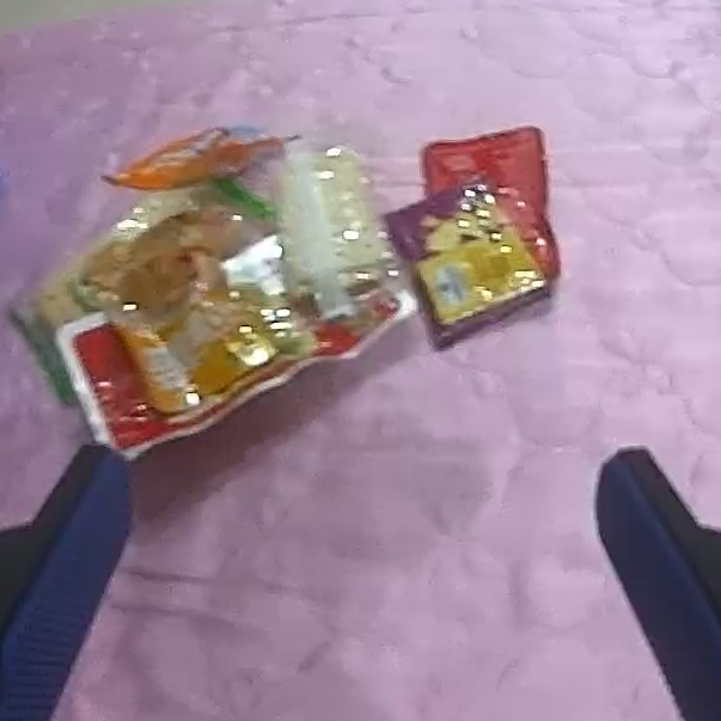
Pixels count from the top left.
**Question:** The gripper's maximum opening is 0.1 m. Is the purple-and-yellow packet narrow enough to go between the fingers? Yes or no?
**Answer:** Yes

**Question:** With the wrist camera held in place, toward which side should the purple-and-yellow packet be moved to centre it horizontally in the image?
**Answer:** left

